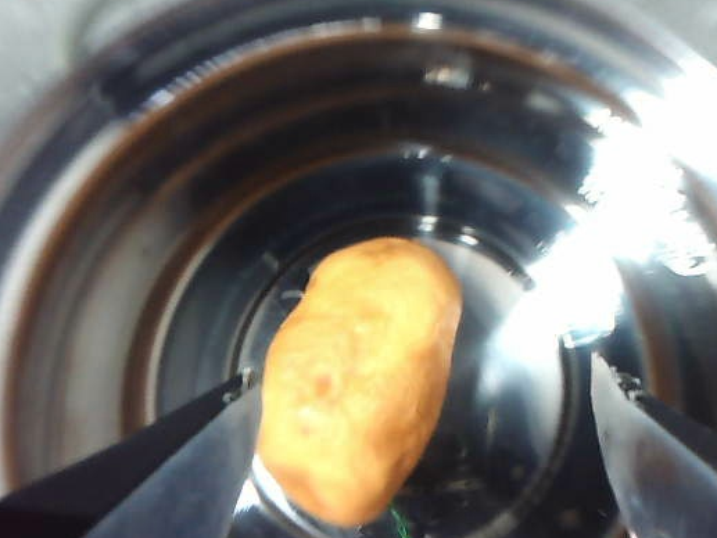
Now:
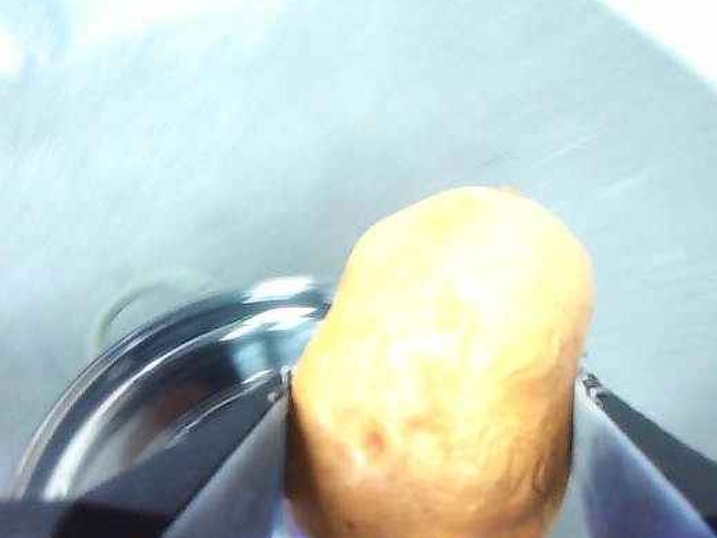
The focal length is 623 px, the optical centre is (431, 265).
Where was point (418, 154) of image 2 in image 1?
out of view
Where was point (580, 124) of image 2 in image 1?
out of view
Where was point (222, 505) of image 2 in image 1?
on the gripper
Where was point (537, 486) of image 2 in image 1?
moved
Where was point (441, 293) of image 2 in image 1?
moved
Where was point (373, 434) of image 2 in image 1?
moved
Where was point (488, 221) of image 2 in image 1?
moved
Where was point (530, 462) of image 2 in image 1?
moved
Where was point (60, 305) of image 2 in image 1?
[42, 35]
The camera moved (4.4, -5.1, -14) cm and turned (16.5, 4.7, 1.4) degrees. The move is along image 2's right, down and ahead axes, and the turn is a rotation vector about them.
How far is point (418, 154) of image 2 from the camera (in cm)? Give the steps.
Same point in image 1: out of view, so can't triangulate
Depth by eye: about 57.8 cm
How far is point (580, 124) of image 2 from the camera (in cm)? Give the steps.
Same point in image 1: out of view, so can't triangulate
Depth by eye: about 61.1 cm
